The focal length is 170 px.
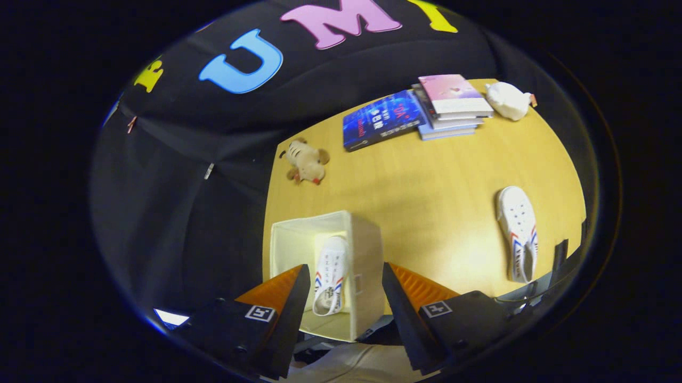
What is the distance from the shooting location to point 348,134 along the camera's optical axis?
1.727ft

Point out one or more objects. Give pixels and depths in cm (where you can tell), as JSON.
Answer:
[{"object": "blue book", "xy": [381, 120], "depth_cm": 46.0}, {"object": "white plush toy", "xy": [509, 100]}, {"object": "table", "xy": [427, 186], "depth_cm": 38.7}, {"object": "cream fabric storage box", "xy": [367, 249], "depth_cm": 30.7}, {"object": "small plush dog", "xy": [307, 162], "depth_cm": 55.2}]

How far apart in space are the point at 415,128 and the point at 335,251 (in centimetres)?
44.6

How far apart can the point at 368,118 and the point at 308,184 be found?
324 millimetres

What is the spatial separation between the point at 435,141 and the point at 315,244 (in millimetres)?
462

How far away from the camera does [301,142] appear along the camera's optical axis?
65.8 cm

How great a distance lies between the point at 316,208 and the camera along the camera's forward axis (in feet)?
1.755

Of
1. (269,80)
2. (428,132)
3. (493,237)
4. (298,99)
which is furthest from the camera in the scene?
(298,99)

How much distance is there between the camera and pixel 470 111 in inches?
11.42

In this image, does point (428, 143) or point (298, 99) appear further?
point (298, 99)

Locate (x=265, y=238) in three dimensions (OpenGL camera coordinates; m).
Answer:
(-0.317, -0.180, -0.624)

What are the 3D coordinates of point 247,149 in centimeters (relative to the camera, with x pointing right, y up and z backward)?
(-58.3, 33.3, -88.2)

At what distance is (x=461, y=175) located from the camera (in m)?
0.347

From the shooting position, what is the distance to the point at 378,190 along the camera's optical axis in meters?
0.449

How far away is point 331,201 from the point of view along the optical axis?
1.689 ft

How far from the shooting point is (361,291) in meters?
0.245

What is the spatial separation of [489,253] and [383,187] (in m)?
0.323

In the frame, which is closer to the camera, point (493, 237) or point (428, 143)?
point (493, 237)
